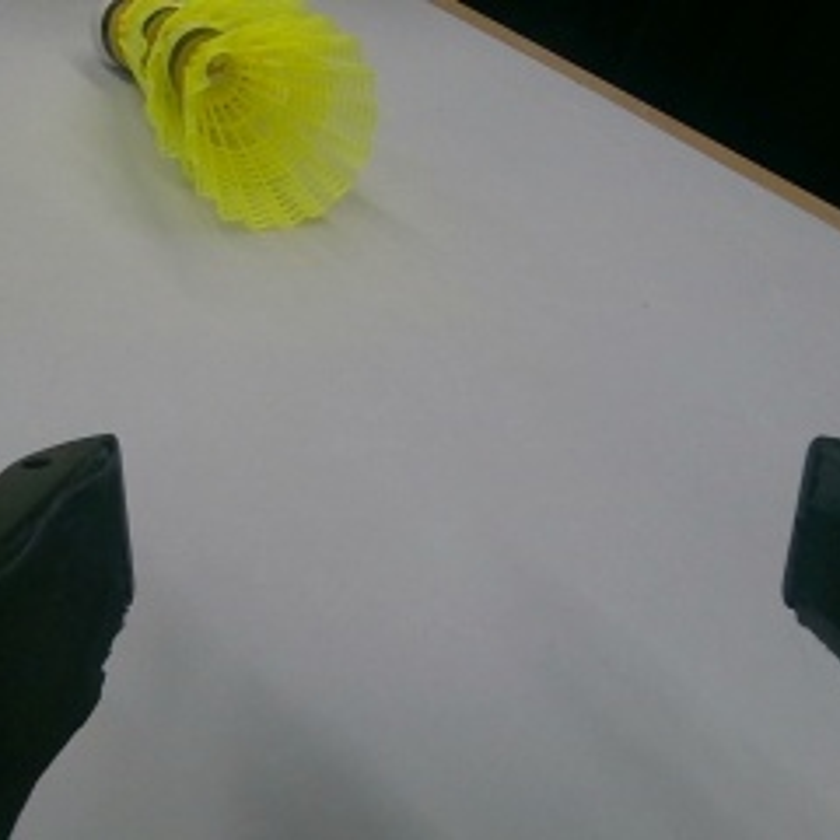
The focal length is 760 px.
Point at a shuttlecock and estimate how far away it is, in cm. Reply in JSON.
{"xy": [250, 71], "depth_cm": 24.2}
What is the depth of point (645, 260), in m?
0.297
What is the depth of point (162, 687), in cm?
13.2
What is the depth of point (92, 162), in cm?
24.8
